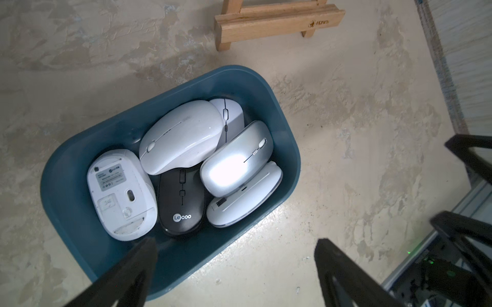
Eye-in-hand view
Ignore everything else; how wide is the white mouse at (180, 141) in inches? Format: JSON
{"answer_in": 2.5}
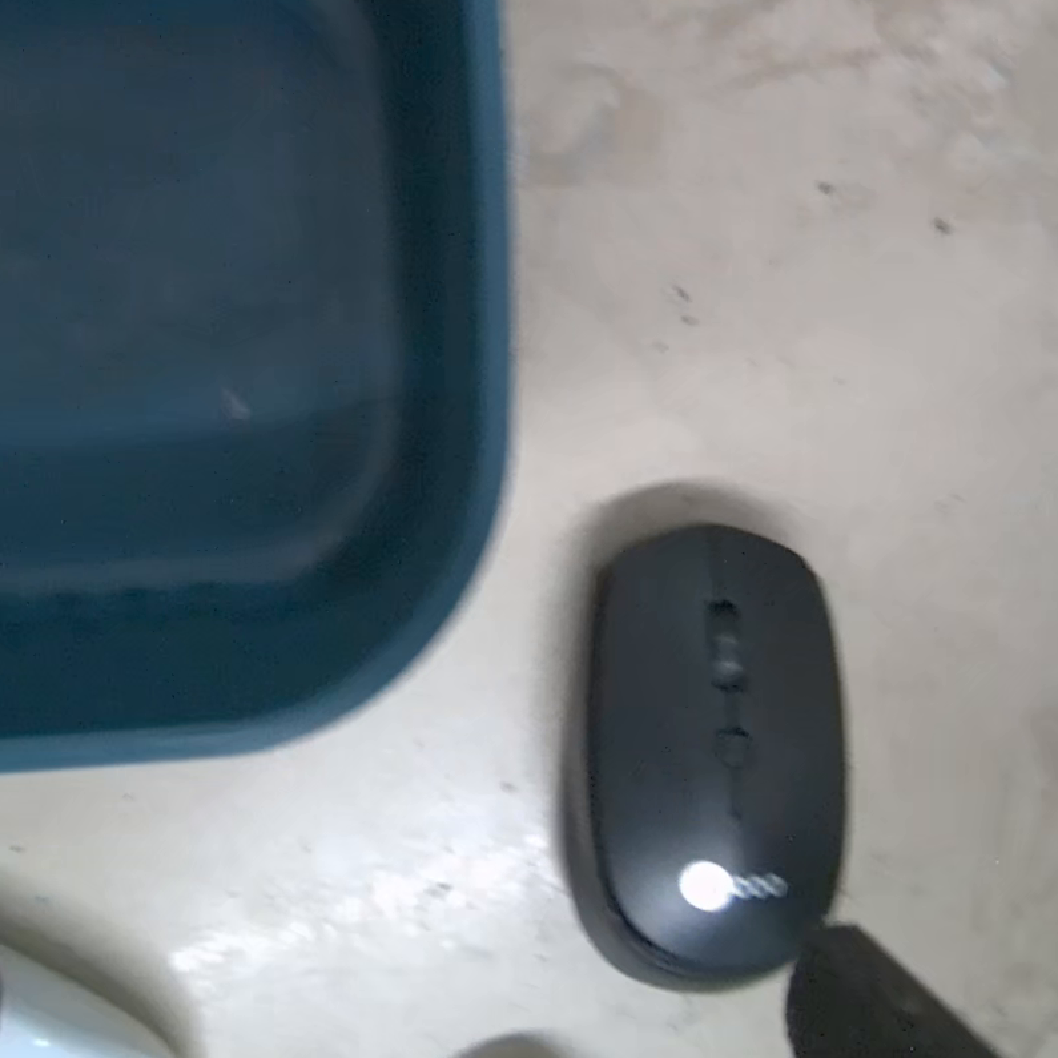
Ignore everything else; how wide is the black mouse in inches? Format: JSON
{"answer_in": 2.3}
